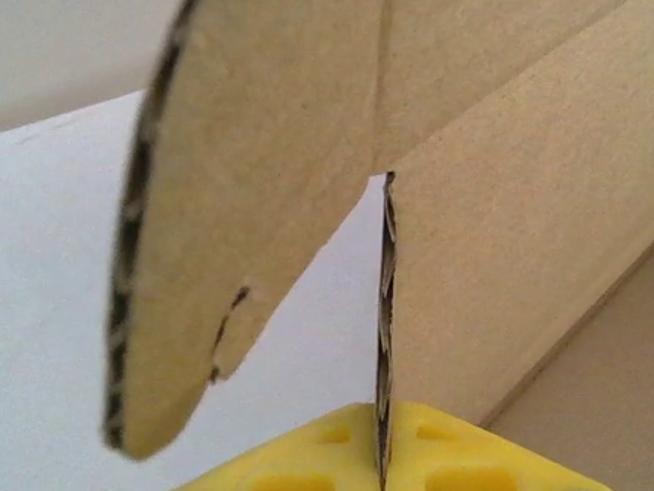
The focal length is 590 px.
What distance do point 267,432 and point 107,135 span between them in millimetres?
232

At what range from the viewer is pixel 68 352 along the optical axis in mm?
300

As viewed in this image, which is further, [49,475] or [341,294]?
[341,294]

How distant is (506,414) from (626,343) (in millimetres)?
75

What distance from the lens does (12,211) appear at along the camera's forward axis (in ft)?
1.169

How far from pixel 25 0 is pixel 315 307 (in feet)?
0.836

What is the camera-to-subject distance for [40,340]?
0.304m

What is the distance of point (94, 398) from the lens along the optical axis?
0.286m

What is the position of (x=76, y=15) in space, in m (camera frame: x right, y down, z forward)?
(-0.159, -0.147, 0.378)

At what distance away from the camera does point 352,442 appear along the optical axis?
7.9 centimetres

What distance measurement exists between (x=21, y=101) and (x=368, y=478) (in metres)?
0.410

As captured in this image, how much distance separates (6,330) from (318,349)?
0.517 ft

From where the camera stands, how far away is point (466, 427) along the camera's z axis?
82mm

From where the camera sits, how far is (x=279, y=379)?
289mm

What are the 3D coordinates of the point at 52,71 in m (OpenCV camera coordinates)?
(-0.181, -0.115, 0.396)

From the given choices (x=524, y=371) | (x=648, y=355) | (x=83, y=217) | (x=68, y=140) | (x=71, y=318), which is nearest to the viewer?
(x=524, y=371)

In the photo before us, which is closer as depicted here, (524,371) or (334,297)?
(524,371)

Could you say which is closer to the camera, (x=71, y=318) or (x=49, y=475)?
(x=49, y=475)

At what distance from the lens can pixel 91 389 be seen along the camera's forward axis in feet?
0.945

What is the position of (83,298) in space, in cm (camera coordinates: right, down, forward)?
(-12.7, 2.8, 31.8)

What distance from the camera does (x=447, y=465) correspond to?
0.072 meters

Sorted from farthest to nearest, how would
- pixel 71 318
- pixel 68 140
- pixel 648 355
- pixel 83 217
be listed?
pixel 68 140
pixel 83 217
pixel 71 318
pixel 648 355
